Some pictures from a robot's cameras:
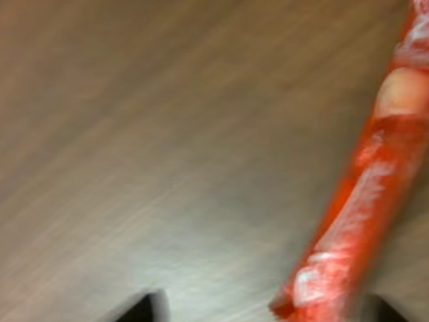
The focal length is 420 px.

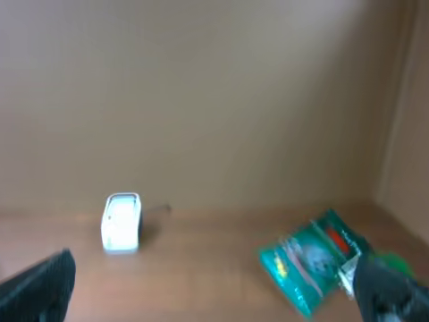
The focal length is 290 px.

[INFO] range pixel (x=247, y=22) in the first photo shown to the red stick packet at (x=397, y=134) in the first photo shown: 9.1 cm
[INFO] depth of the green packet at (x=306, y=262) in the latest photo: 61.7 cm
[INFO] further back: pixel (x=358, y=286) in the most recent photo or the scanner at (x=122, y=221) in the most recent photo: the scanner at (x=122, y=221) in the most recent photo
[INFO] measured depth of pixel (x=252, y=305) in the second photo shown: 56.6 cm
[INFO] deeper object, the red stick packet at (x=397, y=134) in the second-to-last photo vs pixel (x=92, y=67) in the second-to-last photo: pixel (x=92, y=67) in the second-to-last photo
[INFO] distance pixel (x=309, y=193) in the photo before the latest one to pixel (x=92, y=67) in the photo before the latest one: 14.7 cm
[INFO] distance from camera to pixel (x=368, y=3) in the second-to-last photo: 16.8 cm
